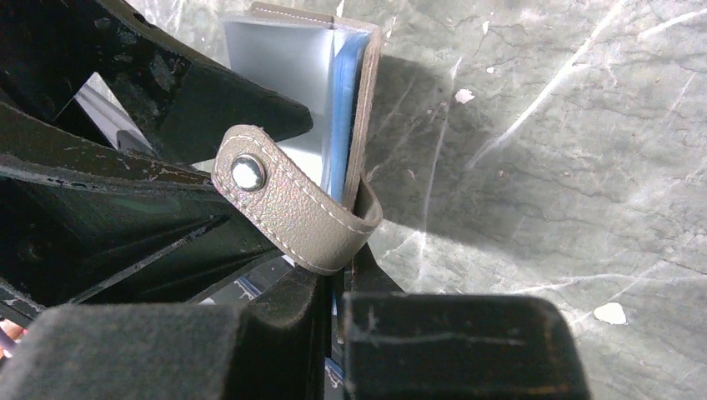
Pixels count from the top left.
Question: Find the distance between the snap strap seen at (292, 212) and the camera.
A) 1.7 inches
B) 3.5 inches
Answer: B

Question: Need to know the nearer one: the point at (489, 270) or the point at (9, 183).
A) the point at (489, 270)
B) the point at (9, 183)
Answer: B

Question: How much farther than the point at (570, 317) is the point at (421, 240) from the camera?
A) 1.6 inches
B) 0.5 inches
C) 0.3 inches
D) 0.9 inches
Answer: A

